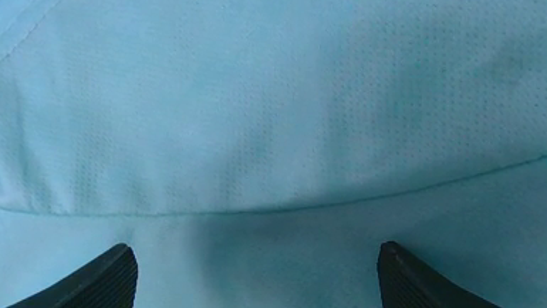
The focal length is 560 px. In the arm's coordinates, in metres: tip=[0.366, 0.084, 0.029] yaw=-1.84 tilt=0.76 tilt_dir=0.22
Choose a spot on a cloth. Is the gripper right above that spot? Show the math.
Cloth: at (255, 60)
Going straight down, the gripper lands at: (272, 244)
Gap right in the picture ≈ -0.005 m
Gap up in the picture ≈ 0.051 m
Picture right, in the arm's axes = (cos(yaw), sin(yaw)) = (cos(-1.84), sin(-1.84)) = (-0.266, -0.964)
Picture up, in the arm's axes = (-sin(yaw), cos(yaw)) = (0.964, -0.266)
Move = gap right × picture right + gap up × picture up = -0.005 × (-0.266, -0.964) + 0.051 × (0.964, -0.266) = (0.050, -0.009) m
Target = tip + move = (0.366, 0.084) + (0.050, -0.009) = (0.416, 0.075) m
Length of the move = √(0.050² + (-0.009)²) = 0.051 m
Lined up (within 0.02 m)? 0.051 ≥ 0.02, so no
